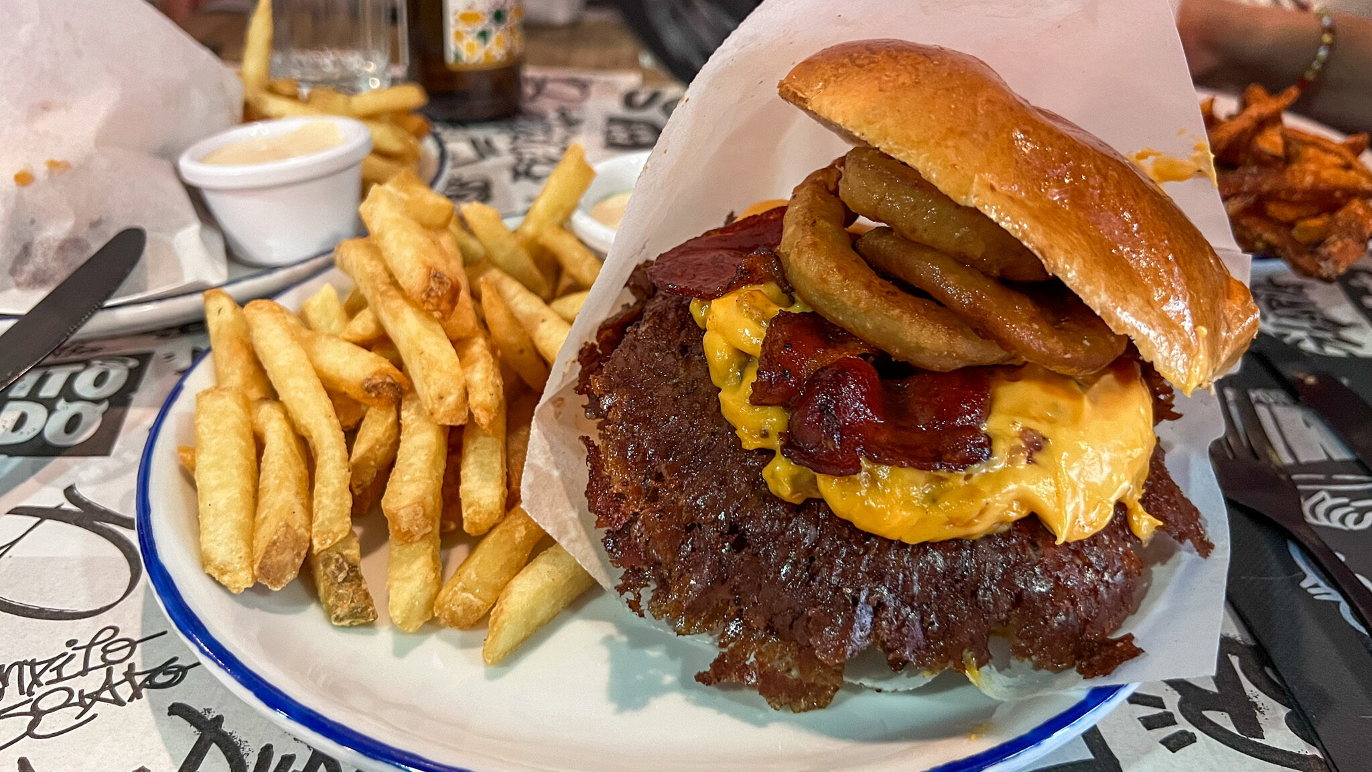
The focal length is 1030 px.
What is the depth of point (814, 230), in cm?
24.5
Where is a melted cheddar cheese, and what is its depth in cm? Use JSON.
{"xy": [976, 493], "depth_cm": 22.6}
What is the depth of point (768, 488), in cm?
24.0
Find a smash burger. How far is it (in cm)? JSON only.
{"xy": [907, 392], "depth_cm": 23.5}
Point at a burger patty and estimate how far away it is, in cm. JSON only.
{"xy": [814, 554], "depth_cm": 23.5}
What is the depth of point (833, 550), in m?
0.23
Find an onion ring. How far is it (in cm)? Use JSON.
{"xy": [999, 308], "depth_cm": 22.2}
